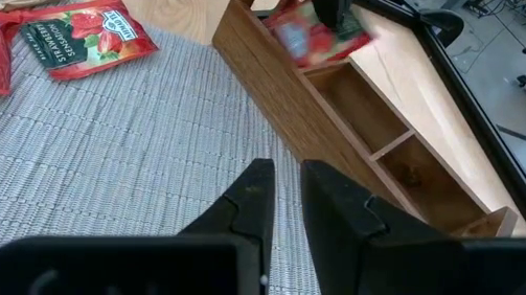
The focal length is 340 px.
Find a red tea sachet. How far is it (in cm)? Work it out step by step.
Location: (86, 37)
Edge pixels: (31, 48), (143, 29)
Size in pixels = √((143 - 31)² + (48 - 29)²) = 114 px
Actual size ≈ 7.3 cm
Distance from the camera = focal length · actual size / size in pixels = 340 · 7.3 / 114 = 21.8 cm
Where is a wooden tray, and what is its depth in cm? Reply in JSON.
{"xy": [341, 127], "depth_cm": 22.0}
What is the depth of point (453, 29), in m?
0.557
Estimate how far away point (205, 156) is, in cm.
21.9
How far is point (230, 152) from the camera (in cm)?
22.9
